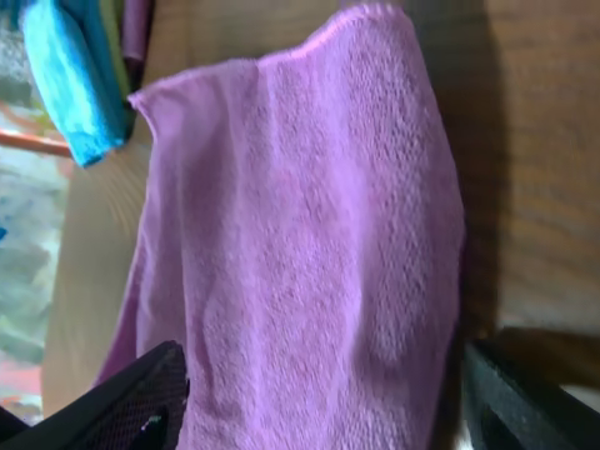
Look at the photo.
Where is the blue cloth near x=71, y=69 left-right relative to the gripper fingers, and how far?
23.5 centimetres left
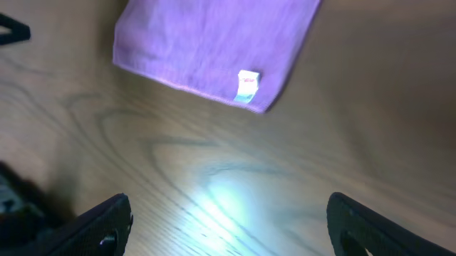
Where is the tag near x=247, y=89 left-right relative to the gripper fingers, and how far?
2.3 centimetres right
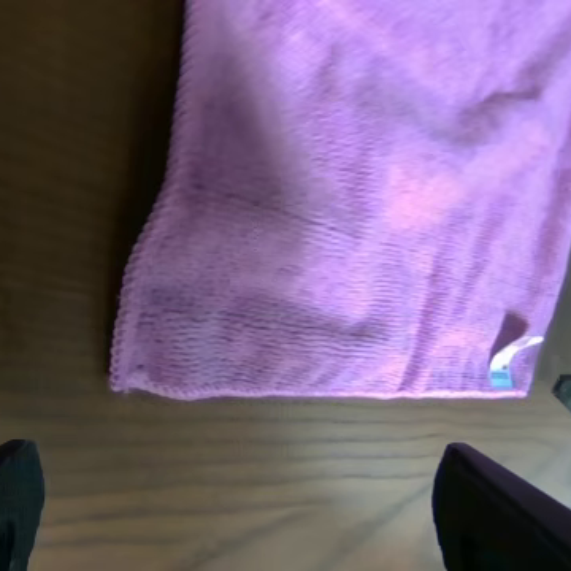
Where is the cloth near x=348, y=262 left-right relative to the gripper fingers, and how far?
4.1 centimetres right
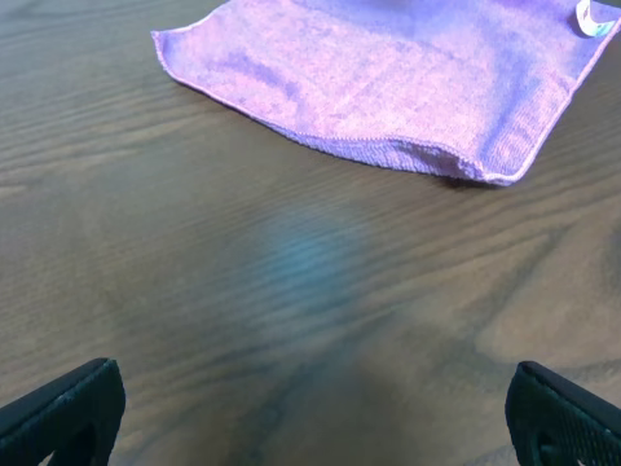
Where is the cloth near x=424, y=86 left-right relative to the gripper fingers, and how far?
8.1 centimetres right
